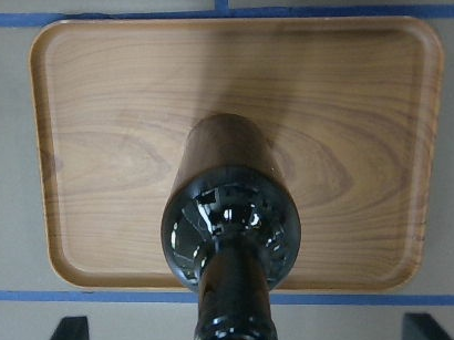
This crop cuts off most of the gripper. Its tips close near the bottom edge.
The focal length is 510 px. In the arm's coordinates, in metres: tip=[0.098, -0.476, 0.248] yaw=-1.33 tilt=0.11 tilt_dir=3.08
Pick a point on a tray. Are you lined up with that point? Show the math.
Tray: at (340, 92)
Spot straight below the gripper: (235, 231)
Offset right in the picture ≈ 0.086 m
Offset up in the picture ≈ 0.041 m
Picture right, in the arm's axes = (cos(yaw), sin(yaw)) = (cos(-1.33), sin(-1.33)) = (0.238, -0.971)
Picture up, in the arm's axes = (-sin(yaw), cos(yaw)) = (0.971, 0.238)
Move = offset right × picture right + offset up × picture up = 0.086 × (0.238, -0.971) + 0.041 × (0.971, 0.238) = (0.060, -0.074) m
Goal = tip + move = (0.098, -0.476) + (0.060, -0.074) = (0.158, -0.550) m
Distance to move = √(0.060² + (-0.074)²) = 0.095 m
Lined up (within 0.02 m)? 0.095 ≥ 0.02, so no
